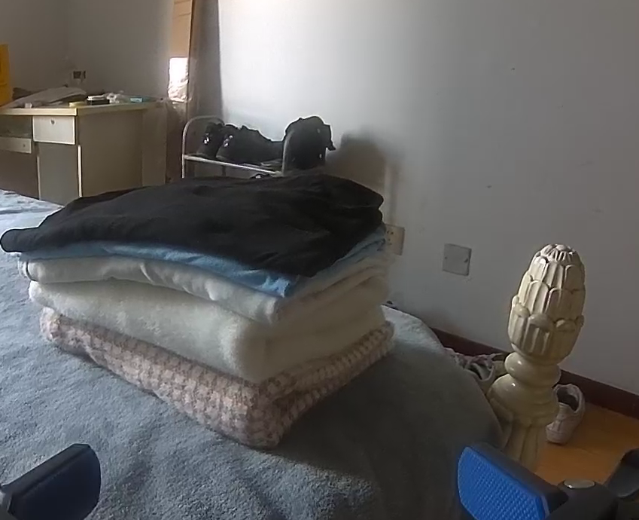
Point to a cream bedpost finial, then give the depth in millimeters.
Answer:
(543,326), 551 millimeters

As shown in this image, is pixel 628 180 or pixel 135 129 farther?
pixel 135 129

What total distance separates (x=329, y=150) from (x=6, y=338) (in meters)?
1.29

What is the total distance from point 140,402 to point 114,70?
211.5 cm

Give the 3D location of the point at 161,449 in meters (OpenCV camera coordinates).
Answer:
(-0.117, 0.139, 0.388)

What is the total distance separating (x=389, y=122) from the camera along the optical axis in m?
1.66

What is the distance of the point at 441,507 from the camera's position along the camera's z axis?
1.323 feet

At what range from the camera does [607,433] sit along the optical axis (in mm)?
1357

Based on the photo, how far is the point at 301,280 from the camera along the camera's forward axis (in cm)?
35.2

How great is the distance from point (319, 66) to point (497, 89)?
0.57 metres

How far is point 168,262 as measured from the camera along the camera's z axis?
37.6 centimetres

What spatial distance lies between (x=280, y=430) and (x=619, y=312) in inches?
52.59

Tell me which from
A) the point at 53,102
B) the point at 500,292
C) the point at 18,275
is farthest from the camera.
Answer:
the point at 53,102

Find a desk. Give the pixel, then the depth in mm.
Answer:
(76, 138), 1740 mm

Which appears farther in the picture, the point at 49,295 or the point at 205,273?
the point at 49,295

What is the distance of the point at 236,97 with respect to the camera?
1919 mm

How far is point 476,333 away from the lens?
1671mm

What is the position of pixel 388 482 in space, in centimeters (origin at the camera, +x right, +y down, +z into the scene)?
(5.4, 16.7, 40.1)

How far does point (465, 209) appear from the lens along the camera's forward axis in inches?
63.26
